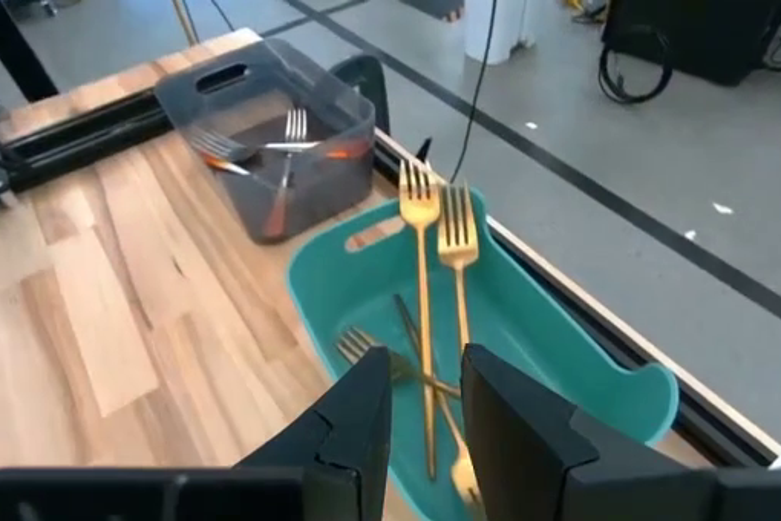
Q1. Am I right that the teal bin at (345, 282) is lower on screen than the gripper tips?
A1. no

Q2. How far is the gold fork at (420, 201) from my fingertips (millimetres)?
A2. about 235 millimetres

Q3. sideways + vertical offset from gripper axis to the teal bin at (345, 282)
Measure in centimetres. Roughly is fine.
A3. left by 4 centimetres and down by 7 centimetres

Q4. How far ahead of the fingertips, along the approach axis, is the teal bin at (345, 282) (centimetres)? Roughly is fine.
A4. about 22 centimetres

